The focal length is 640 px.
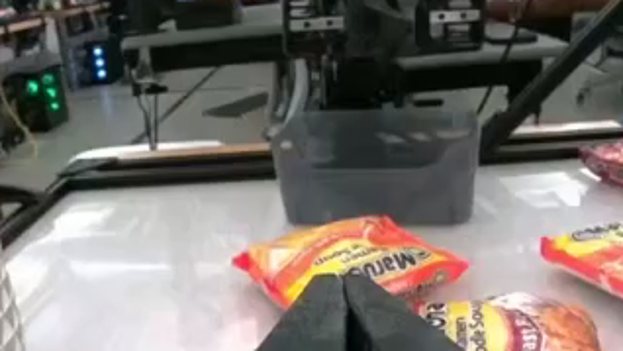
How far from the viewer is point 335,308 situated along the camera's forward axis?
9.0cm

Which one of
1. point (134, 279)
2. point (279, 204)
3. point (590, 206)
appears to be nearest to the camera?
point (134, 279)

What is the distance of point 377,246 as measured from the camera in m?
0.47

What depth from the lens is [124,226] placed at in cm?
65.1

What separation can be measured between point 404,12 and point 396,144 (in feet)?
0.40

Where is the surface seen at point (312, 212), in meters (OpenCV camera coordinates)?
(0.000, 0.036, 0.614)

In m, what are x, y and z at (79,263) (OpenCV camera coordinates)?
(-0.212, 0.081, 0.568)

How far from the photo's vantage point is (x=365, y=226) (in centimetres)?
50.7

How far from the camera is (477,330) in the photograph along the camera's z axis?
35.4 cm

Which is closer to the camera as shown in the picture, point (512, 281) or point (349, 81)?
point (512, 281)

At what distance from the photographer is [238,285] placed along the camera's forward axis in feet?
1.67

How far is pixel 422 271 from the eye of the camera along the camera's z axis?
17.69 inches

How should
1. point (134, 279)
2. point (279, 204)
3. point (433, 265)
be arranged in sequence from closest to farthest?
1. point (433, 265)
2. point (134, 279)
3. point (279, 204)

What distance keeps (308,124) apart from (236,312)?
20.5cm

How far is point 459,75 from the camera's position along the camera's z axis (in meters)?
1.12

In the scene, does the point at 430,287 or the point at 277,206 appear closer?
the point at 430,287

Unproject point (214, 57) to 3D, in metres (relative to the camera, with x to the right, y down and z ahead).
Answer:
(-0.175, -0.209, 1.139)

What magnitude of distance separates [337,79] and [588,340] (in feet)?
1.38

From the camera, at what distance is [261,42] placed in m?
1.12

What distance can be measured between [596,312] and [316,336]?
1.335ft

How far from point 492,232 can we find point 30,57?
500.1 cm

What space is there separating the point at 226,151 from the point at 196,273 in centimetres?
31.6
